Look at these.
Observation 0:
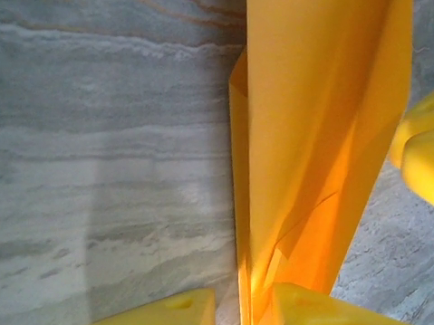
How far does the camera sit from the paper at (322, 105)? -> 98 mm
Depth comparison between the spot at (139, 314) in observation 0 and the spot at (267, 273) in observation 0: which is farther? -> the spot at (267, 273) in observation 0
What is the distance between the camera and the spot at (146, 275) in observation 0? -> 78 mm
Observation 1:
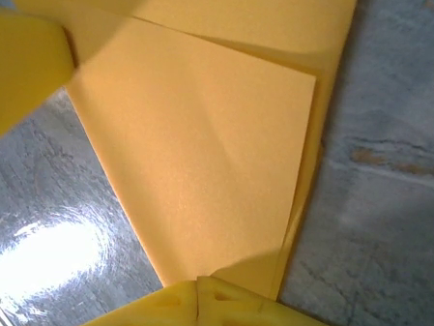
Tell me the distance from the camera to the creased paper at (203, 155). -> 78 mm
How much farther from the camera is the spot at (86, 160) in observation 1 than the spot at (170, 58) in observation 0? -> 41 mm
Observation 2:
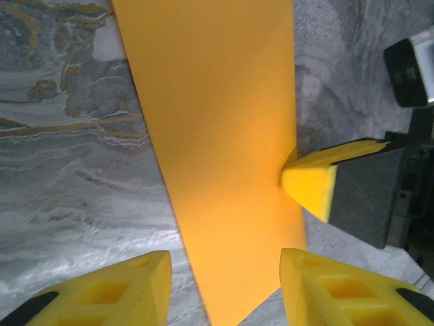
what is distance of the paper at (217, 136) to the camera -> 144 mm
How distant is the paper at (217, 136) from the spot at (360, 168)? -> 80 mm
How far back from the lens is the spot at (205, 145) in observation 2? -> 140 mm
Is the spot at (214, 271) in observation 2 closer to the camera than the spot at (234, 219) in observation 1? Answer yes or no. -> no
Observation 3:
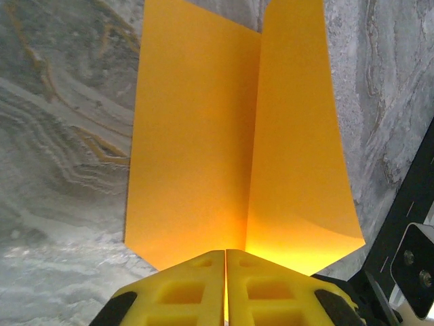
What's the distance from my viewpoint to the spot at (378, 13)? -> 198 mm
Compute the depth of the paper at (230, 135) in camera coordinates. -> 129 mm
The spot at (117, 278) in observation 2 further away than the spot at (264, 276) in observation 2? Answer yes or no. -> no
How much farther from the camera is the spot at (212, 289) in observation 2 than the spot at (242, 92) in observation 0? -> 79 mm
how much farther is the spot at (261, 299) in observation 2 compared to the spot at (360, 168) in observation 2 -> 48 mm
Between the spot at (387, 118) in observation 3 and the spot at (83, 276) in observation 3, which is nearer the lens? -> the spot at (83, 276) in observation 3
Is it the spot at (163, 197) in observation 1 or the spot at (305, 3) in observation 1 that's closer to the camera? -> the spot at (305, 3) in observation 1
